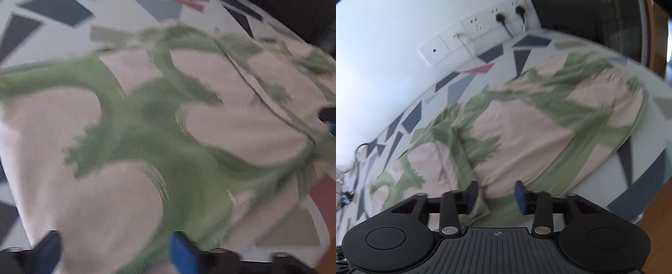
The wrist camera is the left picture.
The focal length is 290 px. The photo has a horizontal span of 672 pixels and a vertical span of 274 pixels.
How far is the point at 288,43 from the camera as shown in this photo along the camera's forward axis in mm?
493

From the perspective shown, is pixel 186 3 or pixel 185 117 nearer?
pixel 185 117

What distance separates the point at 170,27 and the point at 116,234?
324mm

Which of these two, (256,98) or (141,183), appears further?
(256,98)

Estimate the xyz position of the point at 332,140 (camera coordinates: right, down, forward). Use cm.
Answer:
(23.6, -0.2, 36.6)

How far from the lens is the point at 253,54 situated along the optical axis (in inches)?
16.49

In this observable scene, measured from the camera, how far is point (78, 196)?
0.179m

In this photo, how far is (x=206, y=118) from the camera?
0.881 ft

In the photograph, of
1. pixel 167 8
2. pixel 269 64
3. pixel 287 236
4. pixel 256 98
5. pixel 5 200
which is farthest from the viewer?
pixel 167 8

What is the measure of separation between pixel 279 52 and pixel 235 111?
0.824 feet

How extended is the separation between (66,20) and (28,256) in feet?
1.201

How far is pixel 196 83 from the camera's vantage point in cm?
30.1

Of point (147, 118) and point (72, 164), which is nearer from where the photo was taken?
point (72, 164)

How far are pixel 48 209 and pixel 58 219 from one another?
10mm

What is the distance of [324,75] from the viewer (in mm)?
469

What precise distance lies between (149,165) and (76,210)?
0.062 metres

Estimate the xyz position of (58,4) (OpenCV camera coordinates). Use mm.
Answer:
(-165, -218, 409)

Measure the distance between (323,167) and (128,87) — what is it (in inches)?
9.73

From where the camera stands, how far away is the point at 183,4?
0.540m

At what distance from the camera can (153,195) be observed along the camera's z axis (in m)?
0.196

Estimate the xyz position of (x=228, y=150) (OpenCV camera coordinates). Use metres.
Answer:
(0.053, 0.011, 0.247)

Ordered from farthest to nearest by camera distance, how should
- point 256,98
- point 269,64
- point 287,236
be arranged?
1. point 269,64
2. point 256,98
3. point 287,236

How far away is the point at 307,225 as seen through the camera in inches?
9.91
